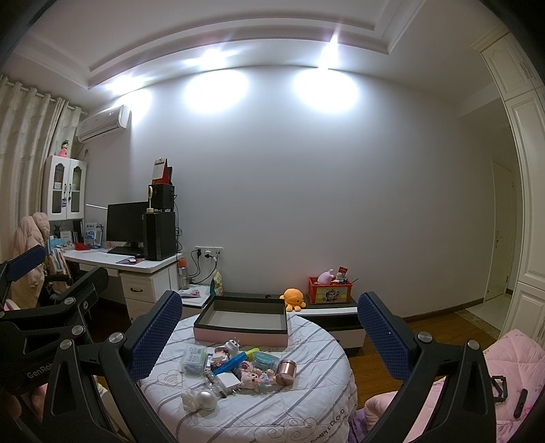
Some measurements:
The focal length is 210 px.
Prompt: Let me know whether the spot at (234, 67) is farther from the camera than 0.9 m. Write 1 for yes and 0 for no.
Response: 1

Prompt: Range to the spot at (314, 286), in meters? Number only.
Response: 1.52

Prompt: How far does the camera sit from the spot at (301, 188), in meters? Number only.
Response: 1.67

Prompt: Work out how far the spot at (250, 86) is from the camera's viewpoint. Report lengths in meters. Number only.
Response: 1.60

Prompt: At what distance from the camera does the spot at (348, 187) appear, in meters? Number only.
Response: 1.66

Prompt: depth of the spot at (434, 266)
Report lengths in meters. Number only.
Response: 1.68

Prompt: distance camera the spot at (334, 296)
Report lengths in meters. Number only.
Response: 1.51

